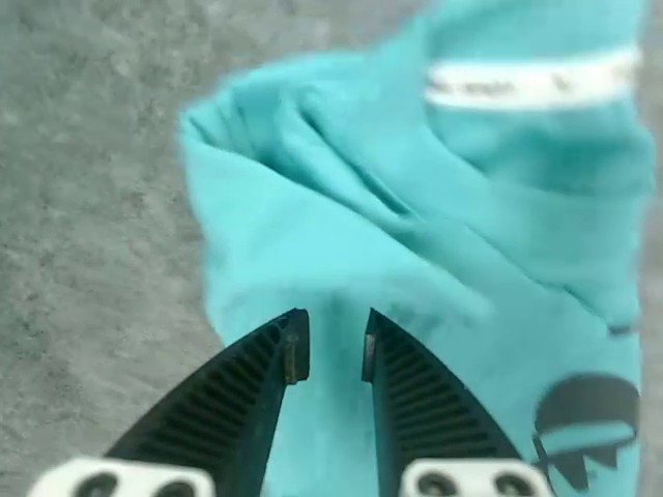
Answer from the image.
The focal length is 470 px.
The camera depth at the bunched teal cloth at [466, 238] is 5.3 inches.
From the look of it, the surface at [3, 141] is 5.2 inches from the camera.
The image puts the surface at [76, 183] at a depth of 5.4 inches.
Measured from the camera, the surface at [226, 265] is 5.4 inches away.
